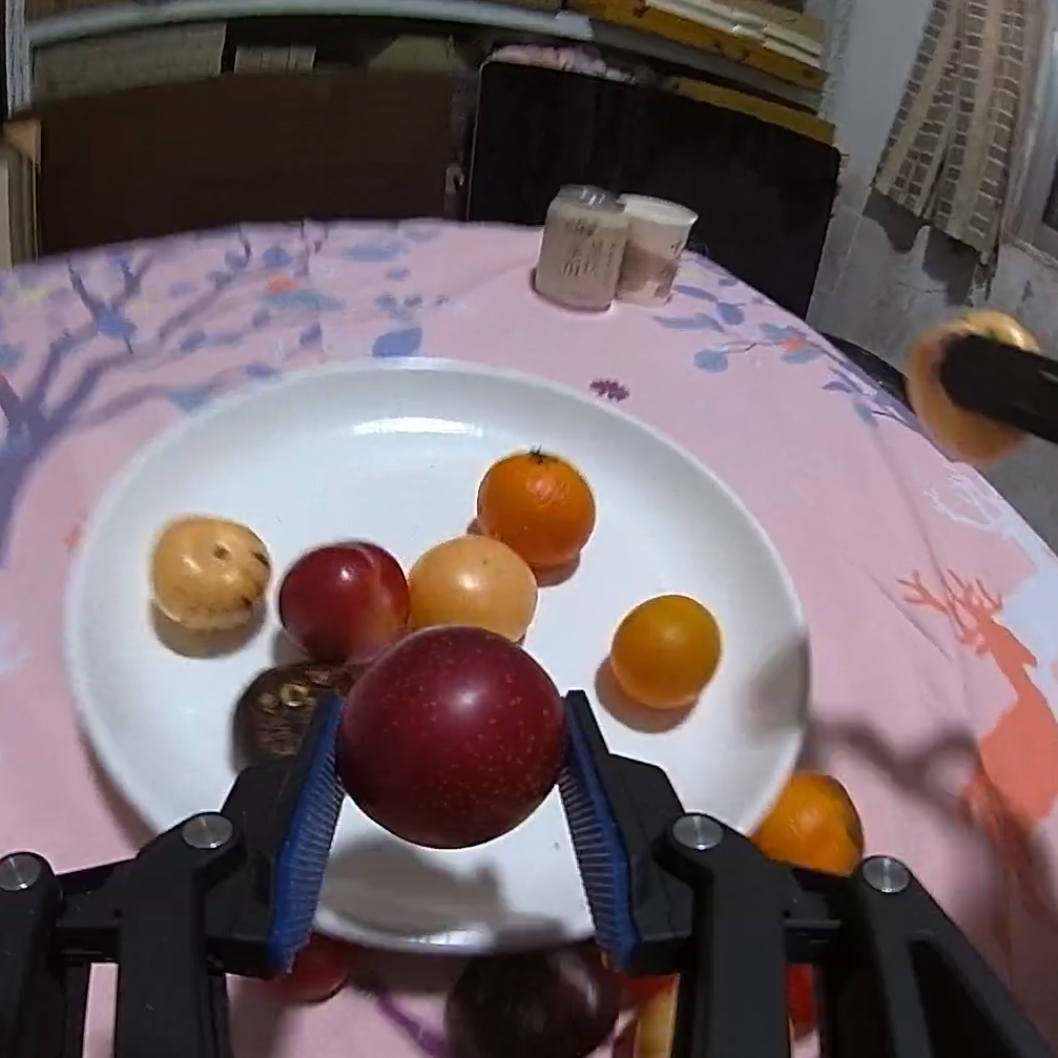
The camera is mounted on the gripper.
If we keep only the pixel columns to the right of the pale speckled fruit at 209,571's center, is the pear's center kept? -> Yes.
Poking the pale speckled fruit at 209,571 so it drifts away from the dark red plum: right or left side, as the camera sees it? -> Right.
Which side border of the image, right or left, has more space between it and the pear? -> Left.
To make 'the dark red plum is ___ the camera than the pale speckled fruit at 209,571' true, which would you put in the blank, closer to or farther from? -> Closer to.
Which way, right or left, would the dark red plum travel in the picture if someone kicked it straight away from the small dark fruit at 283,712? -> Right.
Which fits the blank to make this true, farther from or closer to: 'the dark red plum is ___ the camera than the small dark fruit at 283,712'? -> Closer to.
